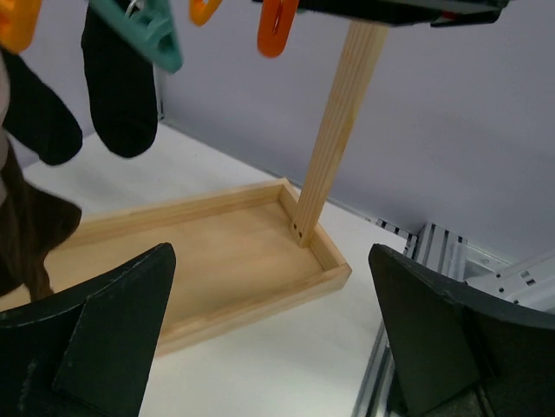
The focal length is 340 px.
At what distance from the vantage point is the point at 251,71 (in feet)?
2.333

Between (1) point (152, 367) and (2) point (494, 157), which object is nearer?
(1) point (152, 367)

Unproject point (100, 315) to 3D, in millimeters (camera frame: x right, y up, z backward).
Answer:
(-46, -27, -86)

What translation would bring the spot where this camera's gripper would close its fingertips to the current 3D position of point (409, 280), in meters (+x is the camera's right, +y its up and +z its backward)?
(0.044, -0.003, 0.042)

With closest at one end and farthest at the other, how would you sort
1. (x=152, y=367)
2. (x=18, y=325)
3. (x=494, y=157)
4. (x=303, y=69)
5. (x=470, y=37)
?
(x=18, y=325), (x=152, y=367), (x=470, y=37), (x=494, y=157), (x=303, y=69)

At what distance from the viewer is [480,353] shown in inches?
2.77

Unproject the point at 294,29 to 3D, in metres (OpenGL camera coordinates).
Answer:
(0.028, 0.333, -0.613)

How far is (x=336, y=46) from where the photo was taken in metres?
0.593

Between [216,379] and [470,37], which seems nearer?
[216,379]

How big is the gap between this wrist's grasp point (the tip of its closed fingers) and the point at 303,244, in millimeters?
464

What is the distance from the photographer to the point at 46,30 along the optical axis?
0.580 meters

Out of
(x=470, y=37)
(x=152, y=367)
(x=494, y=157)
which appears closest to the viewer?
(x=152, y=367)

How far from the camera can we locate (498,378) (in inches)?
2.57

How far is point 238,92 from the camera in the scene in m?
0.757

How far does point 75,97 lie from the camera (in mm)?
685

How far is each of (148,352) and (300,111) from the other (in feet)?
2.137

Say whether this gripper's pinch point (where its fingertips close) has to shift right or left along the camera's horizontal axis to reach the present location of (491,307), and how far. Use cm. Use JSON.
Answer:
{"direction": "right", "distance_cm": 5.3}

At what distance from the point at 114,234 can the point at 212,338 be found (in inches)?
9.46

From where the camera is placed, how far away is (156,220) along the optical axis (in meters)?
0.578

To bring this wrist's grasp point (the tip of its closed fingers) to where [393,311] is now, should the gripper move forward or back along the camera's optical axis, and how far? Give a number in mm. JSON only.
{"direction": "back", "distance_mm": 27}

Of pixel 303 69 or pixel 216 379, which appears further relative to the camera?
pixel 303 69

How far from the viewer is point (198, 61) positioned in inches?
30.04

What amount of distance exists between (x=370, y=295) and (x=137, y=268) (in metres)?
0.519

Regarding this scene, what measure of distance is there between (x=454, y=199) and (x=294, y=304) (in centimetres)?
38.8

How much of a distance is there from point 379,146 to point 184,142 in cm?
43.5

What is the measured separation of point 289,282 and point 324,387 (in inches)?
6.46

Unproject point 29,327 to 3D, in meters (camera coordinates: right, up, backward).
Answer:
(-0.047, -0.022, -0.062)
